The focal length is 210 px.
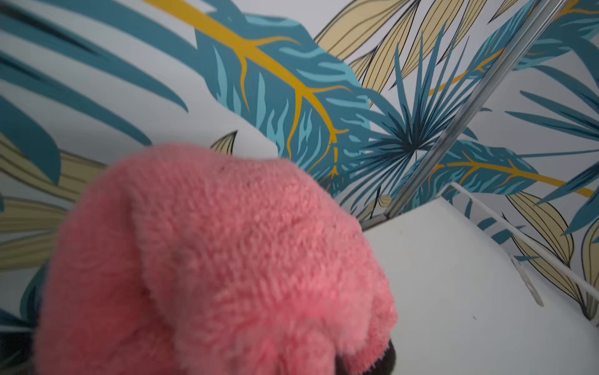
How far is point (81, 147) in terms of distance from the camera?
19.5 cm

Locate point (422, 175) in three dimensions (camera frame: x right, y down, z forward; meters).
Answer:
(0.409, -0.036, 0.696)

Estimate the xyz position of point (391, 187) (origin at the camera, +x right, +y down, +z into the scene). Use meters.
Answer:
(0.305, 0.001, 0.692)

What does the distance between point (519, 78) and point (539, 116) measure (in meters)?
0.093

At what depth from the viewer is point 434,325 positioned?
5.86 inches

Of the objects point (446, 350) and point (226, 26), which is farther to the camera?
point (226, 26)

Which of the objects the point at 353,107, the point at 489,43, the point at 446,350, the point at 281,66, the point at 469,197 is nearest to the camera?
the point at 446,350

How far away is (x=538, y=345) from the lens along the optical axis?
0.528ft

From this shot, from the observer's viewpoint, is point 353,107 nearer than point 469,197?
Yes

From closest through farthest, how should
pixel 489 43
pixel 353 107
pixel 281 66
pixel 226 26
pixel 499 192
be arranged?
pixel 226 26 < pixel 281 66 < pixel 353 107 < pixel 489 43 < pixel 499 192

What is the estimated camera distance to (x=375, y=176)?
1.902 feet

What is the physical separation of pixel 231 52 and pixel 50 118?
0.528 feet

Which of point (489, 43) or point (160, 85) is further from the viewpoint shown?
point (489, 43)

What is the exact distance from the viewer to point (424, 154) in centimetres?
65.8

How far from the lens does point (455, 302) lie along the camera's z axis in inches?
6.59

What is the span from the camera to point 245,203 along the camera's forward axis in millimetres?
60

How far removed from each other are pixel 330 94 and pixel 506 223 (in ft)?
1.944

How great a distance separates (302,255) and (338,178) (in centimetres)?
43.3

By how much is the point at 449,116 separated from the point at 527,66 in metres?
0.168

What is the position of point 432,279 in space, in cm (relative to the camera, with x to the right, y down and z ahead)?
(11.3, 7.4, 17.7)

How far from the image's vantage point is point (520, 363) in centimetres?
14.7

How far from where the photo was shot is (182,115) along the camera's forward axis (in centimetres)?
22.4

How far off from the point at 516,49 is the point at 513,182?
29.1 cm
